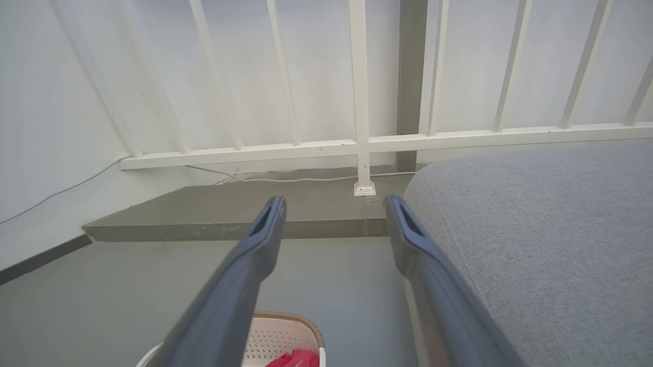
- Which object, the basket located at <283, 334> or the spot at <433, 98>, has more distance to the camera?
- The spot at <433, 98>.
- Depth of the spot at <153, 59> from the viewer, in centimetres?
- Approx. 69.2 cm.
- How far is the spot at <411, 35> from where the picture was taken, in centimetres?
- Approx. 73.5 cm.
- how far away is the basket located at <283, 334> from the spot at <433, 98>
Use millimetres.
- Approx. 649 mm.
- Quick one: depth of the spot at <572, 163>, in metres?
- Approx. 0.346 m.
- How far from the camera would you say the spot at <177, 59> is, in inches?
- Approx. 33.3 in.
